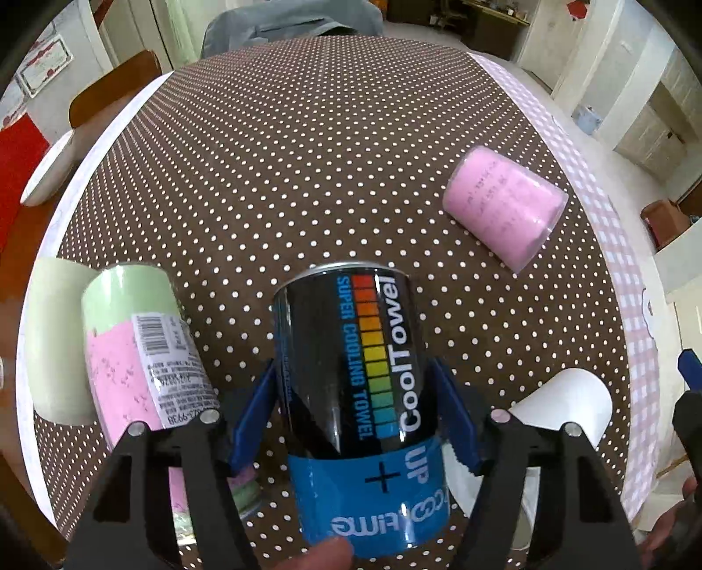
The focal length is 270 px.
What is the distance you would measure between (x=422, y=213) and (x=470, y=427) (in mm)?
147

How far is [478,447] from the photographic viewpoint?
0.062 m

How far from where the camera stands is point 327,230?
0.571 ft

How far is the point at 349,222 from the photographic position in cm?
17.5

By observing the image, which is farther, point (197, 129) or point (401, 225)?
point (197, 129)

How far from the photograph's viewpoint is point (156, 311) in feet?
0.331

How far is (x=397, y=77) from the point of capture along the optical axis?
26.1 cm

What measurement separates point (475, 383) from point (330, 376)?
10.2 centimetres

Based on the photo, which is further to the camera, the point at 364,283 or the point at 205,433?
the point at 364,283

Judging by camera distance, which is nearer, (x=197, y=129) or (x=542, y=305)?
(x=542, y=305)

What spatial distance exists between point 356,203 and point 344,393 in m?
0.138

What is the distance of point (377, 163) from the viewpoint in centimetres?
19.6

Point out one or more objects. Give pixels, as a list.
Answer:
- white bowl (41,172)
- pale green cup (48,338)

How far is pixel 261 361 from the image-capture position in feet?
0.471

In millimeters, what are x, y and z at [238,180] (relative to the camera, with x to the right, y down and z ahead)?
(-92, -91, 190)

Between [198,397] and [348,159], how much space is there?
19.3 centimetres

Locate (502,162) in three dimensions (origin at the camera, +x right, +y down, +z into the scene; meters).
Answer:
(0.091, -0.079, 0.132)

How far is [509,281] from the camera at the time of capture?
0.164 meters
